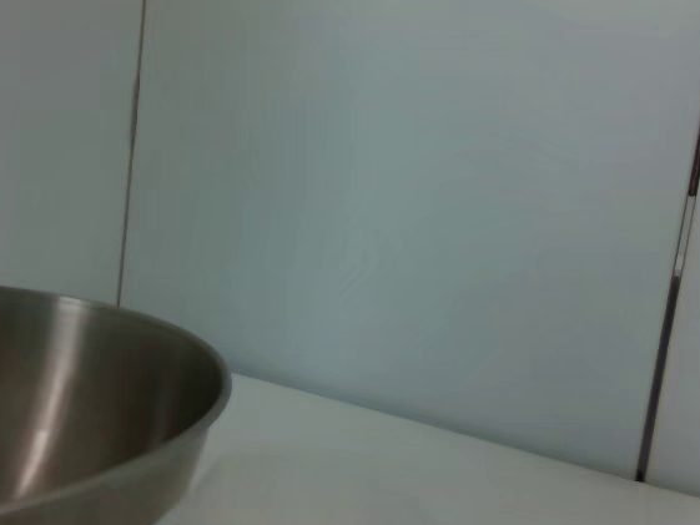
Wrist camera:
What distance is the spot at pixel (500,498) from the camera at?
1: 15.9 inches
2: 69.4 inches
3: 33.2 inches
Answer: 1: 15.9 inches
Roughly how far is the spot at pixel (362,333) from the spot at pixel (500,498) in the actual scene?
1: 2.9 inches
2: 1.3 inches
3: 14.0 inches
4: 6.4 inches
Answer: 4: 6.4 inches
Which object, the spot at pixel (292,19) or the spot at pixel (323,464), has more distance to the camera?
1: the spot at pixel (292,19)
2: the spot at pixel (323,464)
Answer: 1: the spot at pixel (292,19)
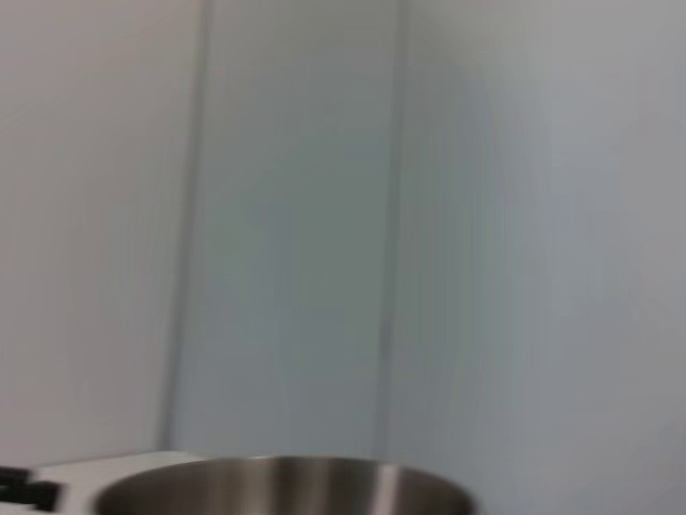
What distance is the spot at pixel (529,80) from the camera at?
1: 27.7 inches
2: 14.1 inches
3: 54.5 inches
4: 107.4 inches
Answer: 1: 27.7 inches
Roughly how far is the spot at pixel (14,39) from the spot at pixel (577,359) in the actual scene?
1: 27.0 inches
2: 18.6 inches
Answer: 1: 27.0 inches
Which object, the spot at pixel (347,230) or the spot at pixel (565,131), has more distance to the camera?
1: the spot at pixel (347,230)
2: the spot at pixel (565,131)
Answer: 1: the spot at pixel (347,230)
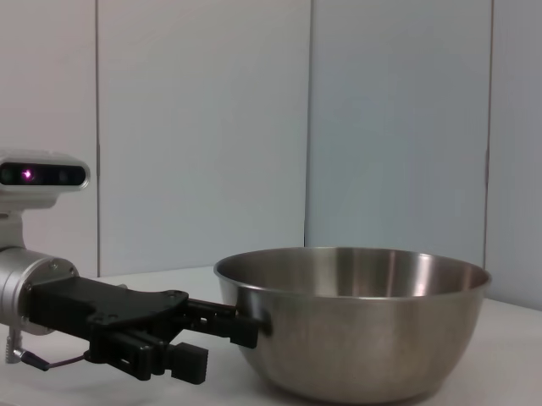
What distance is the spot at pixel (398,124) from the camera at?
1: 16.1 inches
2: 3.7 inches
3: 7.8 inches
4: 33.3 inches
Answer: 4: 33.3 inches
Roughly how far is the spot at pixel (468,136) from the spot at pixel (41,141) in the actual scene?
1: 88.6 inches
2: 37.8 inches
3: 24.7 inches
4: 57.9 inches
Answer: 3: 24.7 inches
